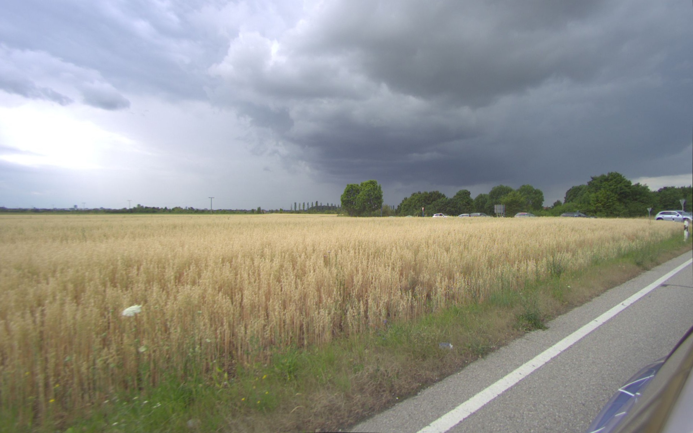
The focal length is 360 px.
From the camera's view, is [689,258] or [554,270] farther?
[689,258]

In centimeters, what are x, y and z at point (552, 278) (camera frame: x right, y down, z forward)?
(425, 128, 723)

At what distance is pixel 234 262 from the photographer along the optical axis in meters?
4.82

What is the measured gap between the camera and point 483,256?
6.93m

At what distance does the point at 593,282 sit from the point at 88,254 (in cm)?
850

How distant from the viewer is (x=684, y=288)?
6722mm

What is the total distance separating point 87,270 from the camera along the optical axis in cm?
393

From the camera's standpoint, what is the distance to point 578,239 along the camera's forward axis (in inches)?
428

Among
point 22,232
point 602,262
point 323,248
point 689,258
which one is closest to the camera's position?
point 323,248

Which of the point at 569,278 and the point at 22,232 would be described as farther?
the point at 22,232

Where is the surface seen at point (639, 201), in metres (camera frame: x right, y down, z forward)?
(59.48, -2.07, 71.64)

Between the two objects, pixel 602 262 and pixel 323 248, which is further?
pixel 602 262

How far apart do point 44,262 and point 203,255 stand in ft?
5.70

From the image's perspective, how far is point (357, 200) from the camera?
76.0 m

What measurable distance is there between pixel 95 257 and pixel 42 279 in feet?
2.73

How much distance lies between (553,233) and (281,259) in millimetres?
9444

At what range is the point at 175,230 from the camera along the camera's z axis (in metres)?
8.94

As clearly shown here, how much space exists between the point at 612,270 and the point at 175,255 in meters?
9.02

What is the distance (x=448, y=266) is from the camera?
6.77m

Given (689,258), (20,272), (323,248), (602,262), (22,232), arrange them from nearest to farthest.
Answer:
(20,272) → (323,248) → (22,232) → (602,262) → (689,258)

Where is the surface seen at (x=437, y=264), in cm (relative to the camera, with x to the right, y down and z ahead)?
(177, 93, 666)

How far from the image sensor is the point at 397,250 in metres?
6.67

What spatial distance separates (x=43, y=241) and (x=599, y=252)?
12.1 m
